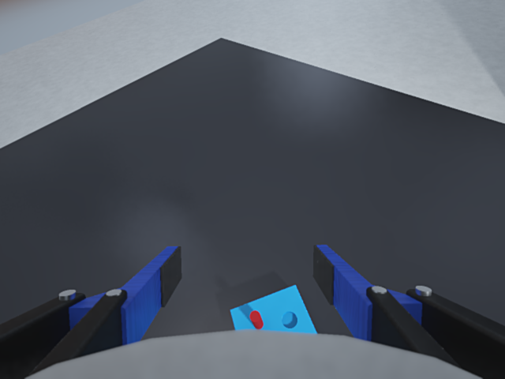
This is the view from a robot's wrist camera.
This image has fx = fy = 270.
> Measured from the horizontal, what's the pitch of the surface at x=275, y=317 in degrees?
0
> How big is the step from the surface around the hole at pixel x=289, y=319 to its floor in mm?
5
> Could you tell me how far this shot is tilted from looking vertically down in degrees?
40
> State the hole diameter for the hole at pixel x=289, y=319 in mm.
16
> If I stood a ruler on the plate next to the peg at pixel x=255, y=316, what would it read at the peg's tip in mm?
29
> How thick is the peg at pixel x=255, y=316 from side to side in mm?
10
